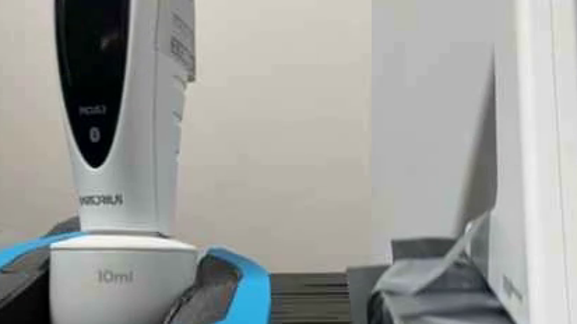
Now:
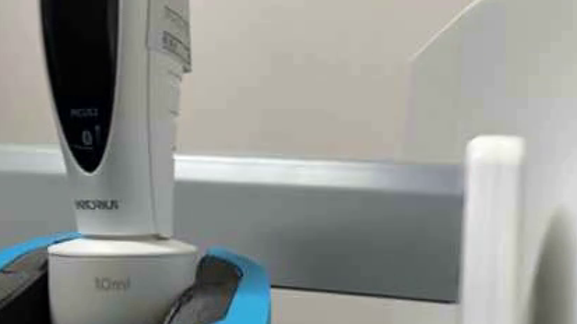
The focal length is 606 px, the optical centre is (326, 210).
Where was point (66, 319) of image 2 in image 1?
moved
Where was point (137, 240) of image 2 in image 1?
moved
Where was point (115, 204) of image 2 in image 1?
moved
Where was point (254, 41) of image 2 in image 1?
out of view
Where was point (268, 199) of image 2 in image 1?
out of view
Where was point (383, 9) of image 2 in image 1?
out of view
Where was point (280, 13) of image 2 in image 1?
out of view
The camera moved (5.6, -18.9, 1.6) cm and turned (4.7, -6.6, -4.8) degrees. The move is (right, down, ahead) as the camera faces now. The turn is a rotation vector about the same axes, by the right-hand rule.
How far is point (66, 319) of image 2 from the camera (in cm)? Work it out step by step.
Same point in image 1: it moved, so can't triangulate
Depth ≈ 10.9 cm
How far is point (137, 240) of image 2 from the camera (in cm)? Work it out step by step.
Same point in image 1: it moved, so can't triangulate
Depth ≈ 11.6 cm
